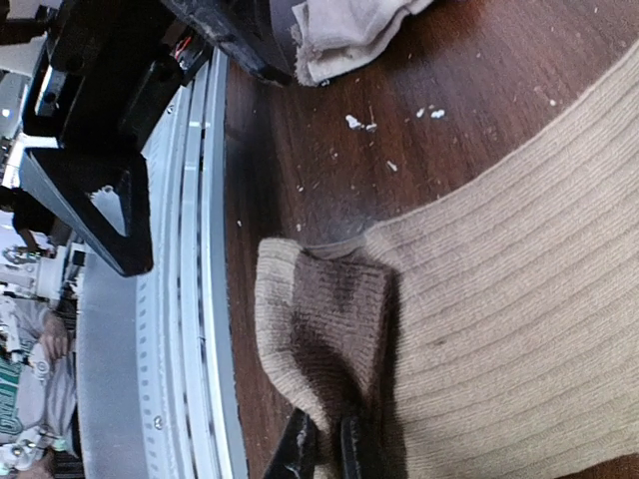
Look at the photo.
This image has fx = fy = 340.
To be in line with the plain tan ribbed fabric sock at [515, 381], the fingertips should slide five centimetres right.
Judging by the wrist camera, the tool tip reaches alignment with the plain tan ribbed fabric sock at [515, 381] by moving up.
